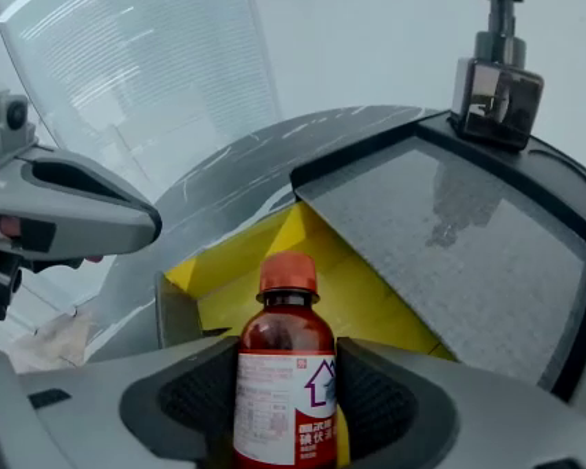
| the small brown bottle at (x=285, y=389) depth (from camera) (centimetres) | 6.9 |
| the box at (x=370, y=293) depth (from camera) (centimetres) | 15.2 |
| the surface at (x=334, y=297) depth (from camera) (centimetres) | 15.7 |
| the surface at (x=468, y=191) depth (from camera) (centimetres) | 12.7 |
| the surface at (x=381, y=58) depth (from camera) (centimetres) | 54.2 |
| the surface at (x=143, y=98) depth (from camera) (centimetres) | 75.5 |
